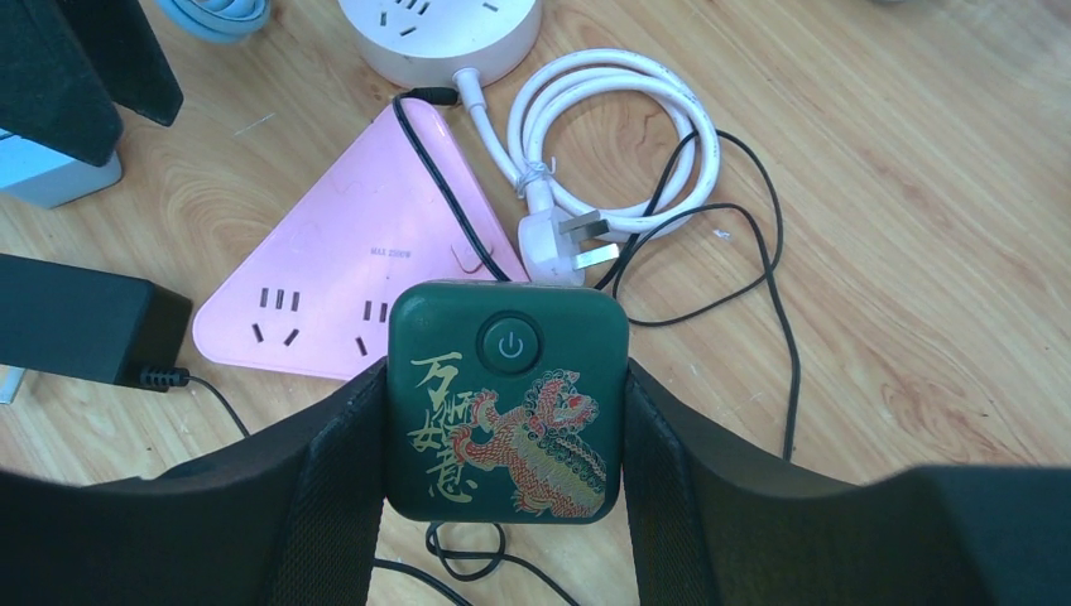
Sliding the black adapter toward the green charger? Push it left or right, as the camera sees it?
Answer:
right
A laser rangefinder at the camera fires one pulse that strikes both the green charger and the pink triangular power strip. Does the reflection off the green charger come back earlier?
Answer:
yes
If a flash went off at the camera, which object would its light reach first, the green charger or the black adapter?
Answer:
the green charger
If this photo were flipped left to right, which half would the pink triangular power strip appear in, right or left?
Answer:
right
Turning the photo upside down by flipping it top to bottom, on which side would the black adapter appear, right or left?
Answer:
left
